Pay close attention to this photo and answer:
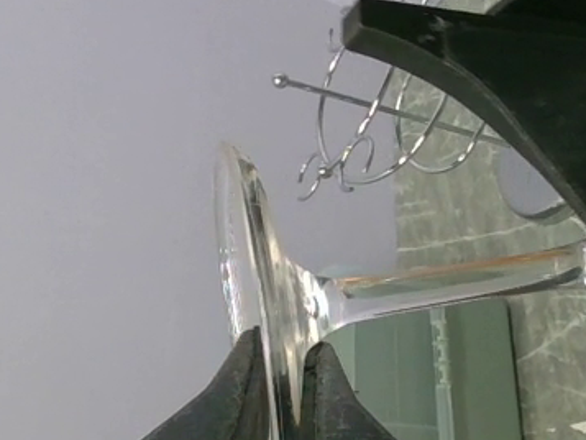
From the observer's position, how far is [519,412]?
0.672 meters

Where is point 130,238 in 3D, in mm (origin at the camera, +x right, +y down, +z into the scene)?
(-181, 22, 805)

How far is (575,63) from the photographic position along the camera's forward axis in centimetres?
23.6

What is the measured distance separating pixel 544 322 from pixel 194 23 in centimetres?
58.8

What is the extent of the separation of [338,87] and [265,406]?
955 mm

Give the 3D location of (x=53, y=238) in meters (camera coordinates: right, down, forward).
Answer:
(-0.255, 0.021, 0.769)

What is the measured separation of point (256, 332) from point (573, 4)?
16.7cm

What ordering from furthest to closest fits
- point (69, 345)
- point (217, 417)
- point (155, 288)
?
1. point (155, 288)
2. point (69, 345)
3. point (217, 417)

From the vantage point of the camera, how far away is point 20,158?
2.582 feet

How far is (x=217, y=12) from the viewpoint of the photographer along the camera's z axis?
38.46 inches

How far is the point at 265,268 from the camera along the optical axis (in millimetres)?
127

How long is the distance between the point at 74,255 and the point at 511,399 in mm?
478

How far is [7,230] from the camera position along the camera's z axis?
2.473 ft

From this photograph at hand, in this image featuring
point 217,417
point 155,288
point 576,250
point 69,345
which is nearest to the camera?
point 217,417

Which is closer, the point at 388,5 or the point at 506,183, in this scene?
the point at 388,5

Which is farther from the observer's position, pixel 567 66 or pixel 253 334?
pixel 567 66

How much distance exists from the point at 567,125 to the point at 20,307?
63.2 cm

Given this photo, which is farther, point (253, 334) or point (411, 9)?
point (411, 9)

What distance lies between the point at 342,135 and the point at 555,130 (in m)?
0.769

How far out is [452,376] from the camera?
0.625 meters

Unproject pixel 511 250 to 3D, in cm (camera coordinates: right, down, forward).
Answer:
(23.2, 3.3, 74.1)

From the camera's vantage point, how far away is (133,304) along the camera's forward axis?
2.560ft

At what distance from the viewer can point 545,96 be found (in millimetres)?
231
